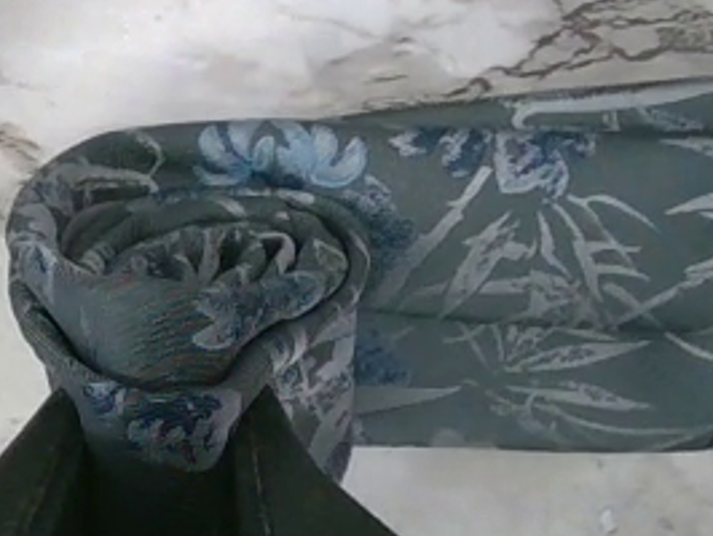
[request] From the camera's point of view, is point column 73, row 411 or point column 390, row 33 farther away?
a. point column 73, row 411 b. point column 390, row 33
[reply] b. point column 390, row 33
[request] Need depth of point column 623, row 12 from the camera.
a. 104.3 centimetres b. 57.8 centimetres c. 17.8 centimetres d. 32.0 centimetres
[reply] c. 17.8 centimetres
[request] How far do you reckon point column 73, row 411 is from point column 692, row 1?
a. 24.1 centimetres b. 11.8 centimetres
[reply] b. 11.8 centimetres
[request] How far apart are point column 623, row 12 and point column 591, row 221 in real space, point to point?
a. 12.9 centimetres b. 5.5 centimetres c. 3.6 centimetres d. 8.4 centimetres
[reply] c. 3.6 centimetres
[request] So how far away from us is point column 591, row 221 in this picture?
a. 10.6 centimetres b. 6.6 centimetres c. 17.0 centimetres
[reply] c. 17.0 centimetres
[request] What's the distance to point column 368, row 73 from the camera position?
a. 38.1 centimetres b. 18.2 centimetres
[reply] b. 18.2 centimetres
